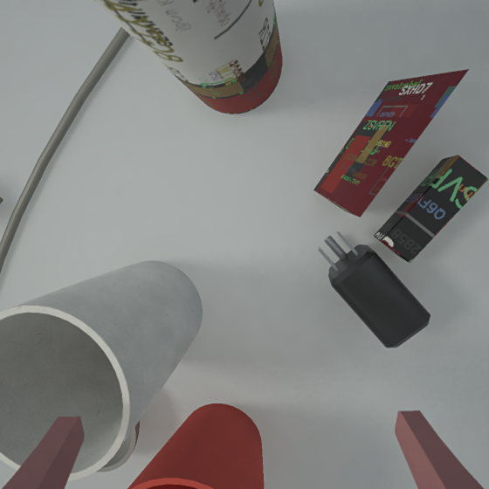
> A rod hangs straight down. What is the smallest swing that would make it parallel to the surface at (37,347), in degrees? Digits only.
1
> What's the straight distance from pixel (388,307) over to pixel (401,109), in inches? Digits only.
3.7
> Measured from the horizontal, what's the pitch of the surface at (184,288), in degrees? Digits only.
88
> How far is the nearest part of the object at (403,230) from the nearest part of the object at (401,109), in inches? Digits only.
0.8
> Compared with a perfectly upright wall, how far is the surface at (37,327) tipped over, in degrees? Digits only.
1
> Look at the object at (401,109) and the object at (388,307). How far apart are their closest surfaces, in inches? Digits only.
0.4
